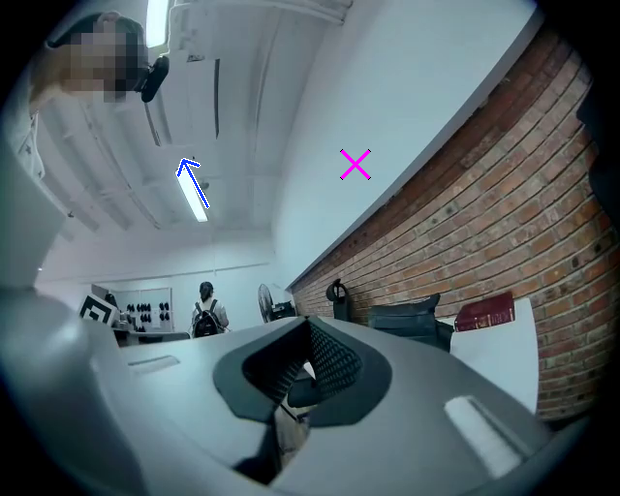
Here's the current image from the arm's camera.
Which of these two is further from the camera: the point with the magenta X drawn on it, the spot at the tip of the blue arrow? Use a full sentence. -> Checking the point with the magenta X drawn on it against the spot at the tip of the blue arrow, the farther from the camera turns out to be the spot at the tip of the blue arrow.
